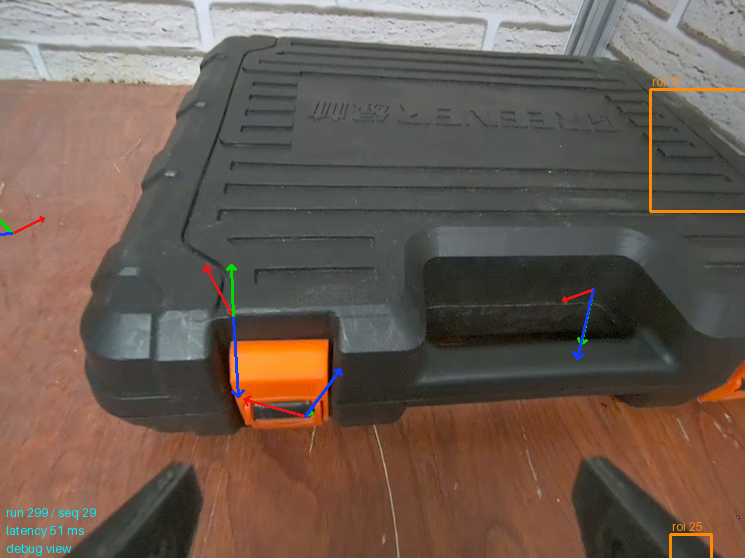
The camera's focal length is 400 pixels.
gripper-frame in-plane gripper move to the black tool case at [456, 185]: right 0.032 m; up 0.029 m
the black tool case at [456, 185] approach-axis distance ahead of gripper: 0.132 m
